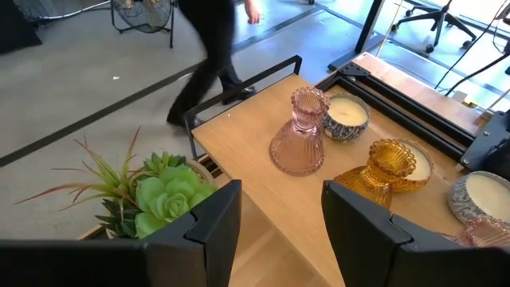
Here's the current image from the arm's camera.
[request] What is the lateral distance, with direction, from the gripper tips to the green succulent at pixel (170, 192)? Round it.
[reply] 10 centimetres to the left
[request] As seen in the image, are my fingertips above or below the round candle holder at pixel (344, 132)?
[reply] below
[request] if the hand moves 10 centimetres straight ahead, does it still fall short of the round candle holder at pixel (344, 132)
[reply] yes
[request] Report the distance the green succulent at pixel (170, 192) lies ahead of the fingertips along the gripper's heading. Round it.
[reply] approx. 15 centimetres
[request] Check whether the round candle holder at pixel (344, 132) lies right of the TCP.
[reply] yes
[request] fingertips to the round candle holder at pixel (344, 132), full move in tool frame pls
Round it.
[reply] 10 centimetres to the right / 4 centimetres down / 22 centimetres forward
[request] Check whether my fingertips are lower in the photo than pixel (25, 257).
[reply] no
